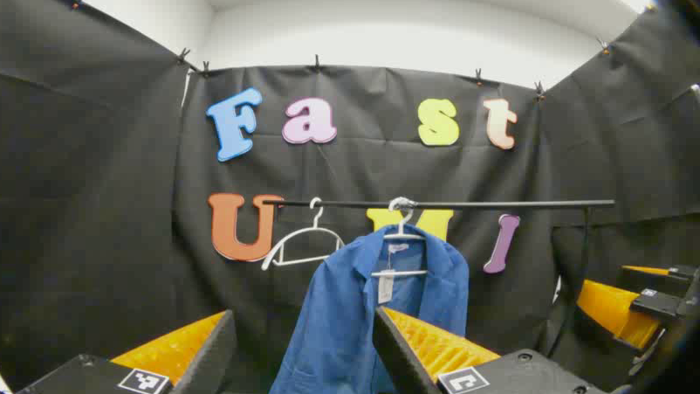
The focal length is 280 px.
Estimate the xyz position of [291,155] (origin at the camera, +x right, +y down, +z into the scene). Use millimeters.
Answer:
(-224, -182, 1058)

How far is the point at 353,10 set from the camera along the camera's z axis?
1.559m

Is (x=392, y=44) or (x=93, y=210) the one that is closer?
(x=93, y=210)

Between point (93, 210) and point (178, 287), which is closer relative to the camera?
point (93, 210)

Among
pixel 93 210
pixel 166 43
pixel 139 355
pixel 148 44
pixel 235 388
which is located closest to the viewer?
pixel 139 355

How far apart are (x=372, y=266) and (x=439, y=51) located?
1.531 m

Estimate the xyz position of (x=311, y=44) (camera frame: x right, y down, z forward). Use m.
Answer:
(-0.211, -1.108, 1.526)

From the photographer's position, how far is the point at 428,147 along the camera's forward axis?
3.505ft

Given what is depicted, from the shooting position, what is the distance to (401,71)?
44.21 inches

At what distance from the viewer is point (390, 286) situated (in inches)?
22.96

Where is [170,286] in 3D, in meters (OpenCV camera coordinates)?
(-0.688, 0.407, 0.878)

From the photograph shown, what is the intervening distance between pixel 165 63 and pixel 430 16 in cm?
167.6

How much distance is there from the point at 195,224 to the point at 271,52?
4.326 ft

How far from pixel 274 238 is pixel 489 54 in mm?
1677

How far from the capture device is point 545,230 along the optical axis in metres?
0.962

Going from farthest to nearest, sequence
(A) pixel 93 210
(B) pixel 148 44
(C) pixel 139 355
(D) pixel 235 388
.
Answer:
(D) pixel 235 388 → (B) pixel 148 44 → (A) pixel 93 210 → (C) pixel 139 355

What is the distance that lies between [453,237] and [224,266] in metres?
0.898

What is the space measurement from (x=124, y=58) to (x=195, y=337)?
3.700 ft

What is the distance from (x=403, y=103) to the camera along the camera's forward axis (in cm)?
110.0

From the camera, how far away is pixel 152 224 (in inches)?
32.75

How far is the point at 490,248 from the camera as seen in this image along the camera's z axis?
40.16 inches

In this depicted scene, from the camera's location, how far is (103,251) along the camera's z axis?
0.626m

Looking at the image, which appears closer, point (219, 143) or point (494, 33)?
point (219, 143)
